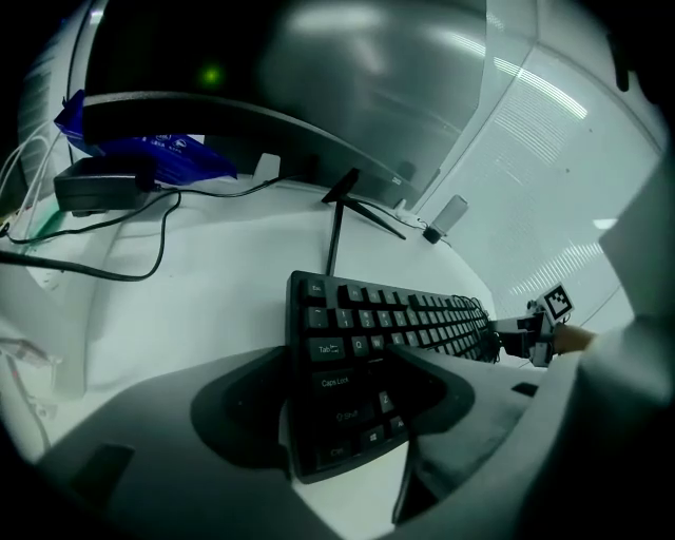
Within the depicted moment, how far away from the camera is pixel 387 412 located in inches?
3.36

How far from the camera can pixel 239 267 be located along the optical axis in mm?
135

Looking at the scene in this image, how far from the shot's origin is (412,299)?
5.73 inches

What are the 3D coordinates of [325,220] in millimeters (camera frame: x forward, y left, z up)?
(264, 21, 84)

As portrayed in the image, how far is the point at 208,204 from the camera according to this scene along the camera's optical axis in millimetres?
160

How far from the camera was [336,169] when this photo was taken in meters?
0.30

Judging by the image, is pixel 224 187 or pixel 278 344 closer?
pixel 278 344

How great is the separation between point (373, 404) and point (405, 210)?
0.76 m

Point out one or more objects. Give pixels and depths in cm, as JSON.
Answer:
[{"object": "Tab-side keys", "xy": [328, 351], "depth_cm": 9.7}]

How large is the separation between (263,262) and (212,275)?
0.05 m

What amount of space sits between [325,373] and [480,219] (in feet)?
3.39

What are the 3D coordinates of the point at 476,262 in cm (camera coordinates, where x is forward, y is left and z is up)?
(73.0, -77.9, 4.5)

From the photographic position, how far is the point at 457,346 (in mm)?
139

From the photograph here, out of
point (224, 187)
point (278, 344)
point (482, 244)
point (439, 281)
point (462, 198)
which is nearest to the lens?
point (278, 344)

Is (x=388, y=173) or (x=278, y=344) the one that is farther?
(x=388, y=173)

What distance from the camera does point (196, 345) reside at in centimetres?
8.0

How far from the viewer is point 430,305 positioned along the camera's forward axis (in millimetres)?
149

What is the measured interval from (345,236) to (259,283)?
162 mm
